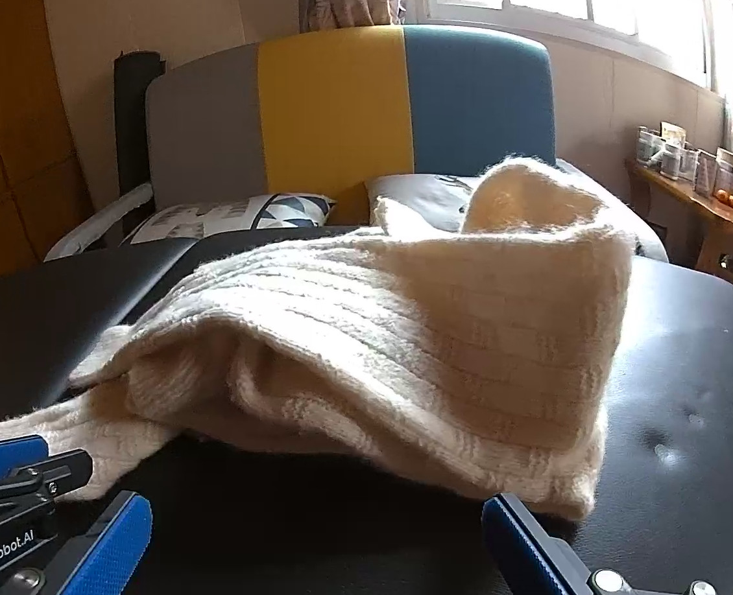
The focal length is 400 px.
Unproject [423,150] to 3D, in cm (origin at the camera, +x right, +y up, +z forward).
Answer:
(14.8, 37.2, 97.4)

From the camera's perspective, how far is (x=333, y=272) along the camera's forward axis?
0.800 ft

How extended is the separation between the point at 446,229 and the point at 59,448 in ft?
2.370

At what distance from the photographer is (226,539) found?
0.580 feet

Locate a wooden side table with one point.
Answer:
[718,206]

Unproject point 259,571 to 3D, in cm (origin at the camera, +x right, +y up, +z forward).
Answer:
(-5.0, -13.4, 16.2)

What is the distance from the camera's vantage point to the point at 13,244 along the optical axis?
1030mm

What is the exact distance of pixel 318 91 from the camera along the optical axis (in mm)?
955

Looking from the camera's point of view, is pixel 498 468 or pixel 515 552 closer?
pixel 515 552

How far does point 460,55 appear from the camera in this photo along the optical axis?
886 millimetres

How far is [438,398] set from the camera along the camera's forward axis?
20.3cm

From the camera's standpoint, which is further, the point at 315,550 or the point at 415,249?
the point at 415,249

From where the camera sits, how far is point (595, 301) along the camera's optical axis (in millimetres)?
159

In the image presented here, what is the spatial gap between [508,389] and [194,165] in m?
1.118

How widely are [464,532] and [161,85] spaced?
1326mm

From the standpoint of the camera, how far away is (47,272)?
0.557m

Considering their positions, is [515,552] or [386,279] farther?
[386,279]
